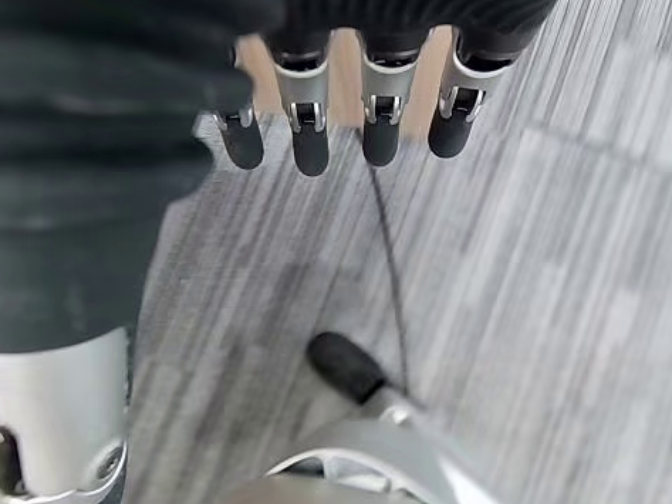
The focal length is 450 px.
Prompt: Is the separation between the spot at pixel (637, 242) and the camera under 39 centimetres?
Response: no

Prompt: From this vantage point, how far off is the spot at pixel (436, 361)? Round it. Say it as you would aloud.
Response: sixty-three centimetres

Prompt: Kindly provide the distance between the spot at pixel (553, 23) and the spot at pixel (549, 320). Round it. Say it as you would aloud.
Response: forty-two centimetres

